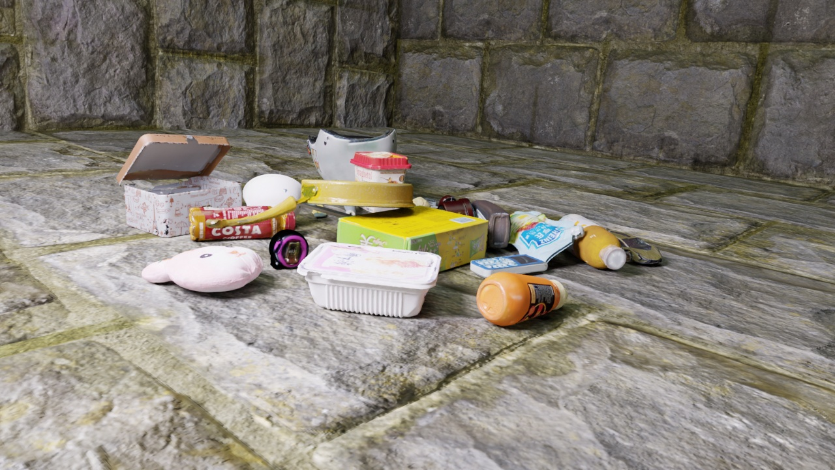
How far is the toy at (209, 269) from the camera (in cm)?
80.6
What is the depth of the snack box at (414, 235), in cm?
98.8
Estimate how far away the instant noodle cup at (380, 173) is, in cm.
134.8
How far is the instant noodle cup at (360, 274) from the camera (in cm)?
78.5
